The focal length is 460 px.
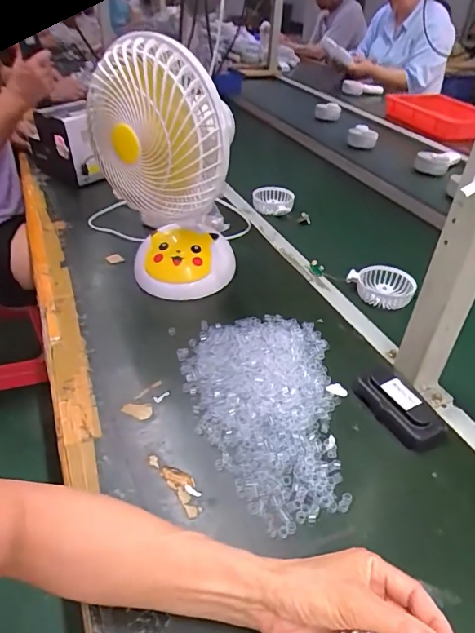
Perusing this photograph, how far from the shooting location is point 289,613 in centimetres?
31.2

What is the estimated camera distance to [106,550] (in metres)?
0.34

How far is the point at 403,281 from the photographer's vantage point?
2.445ft

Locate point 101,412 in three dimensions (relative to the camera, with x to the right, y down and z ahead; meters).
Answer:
(-0.152, 0.107, 0.509)

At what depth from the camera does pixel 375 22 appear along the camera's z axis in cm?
201.9

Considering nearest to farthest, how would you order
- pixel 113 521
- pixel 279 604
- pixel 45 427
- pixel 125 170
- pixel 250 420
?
pixel 279 604, pixel 113 521, pixel 250 420, pixel 125 170, pixel 45 427

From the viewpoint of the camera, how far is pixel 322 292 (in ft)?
2.36

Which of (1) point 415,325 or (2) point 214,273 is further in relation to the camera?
(2) point 214,273

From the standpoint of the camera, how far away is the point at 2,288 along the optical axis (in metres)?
1.14

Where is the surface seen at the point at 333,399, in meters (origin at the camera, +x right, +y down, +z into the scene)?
(0.110, 0.095, 0.526)

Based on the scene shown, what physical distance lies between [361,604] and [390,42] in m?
2.27

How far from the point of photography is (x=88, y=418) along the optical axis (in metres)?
0.50

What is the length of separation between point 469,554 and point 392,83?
200.7 cm

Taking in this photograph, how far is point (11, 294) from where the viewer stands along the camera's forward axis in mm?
1140

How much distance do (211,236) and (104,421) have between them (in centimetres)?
32.8

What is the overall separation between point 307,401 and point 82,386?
26.2 cm

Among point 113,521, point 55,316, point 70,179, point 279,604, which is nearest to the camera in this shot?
point 279,604

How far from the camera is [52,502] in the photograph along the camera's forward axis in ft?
1.19

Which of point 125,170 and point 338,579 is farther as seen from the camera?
point 125,170

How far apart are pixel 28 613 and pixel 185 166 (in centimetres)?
99.3

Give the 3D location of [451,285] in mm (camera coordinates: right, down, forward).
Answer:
(224, -32, 477)

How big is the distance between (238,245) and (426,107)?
1129 mm

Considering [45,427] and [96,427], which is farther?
[45,427]
